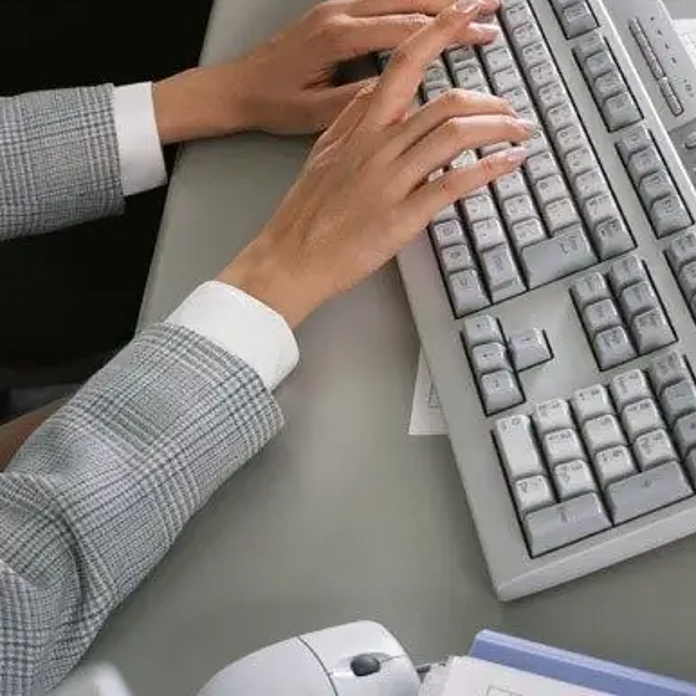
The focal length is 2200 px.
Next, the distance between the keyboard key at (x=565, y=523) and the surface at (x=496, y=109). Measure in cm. 24.6 cm or so.
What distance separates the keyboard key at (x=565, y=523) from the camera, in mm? Its depth is about 1036 mm.
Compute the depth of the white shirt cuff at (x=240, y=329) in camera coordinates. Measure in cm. It's roughly 114.4 cm from the lens.
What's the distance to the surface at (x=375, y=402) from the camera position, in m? 1.135 m.
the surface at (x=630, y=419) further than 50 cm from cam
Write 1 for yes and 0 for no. 1
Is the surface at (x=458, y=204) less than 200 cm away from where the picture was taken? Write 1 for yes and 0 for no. 1
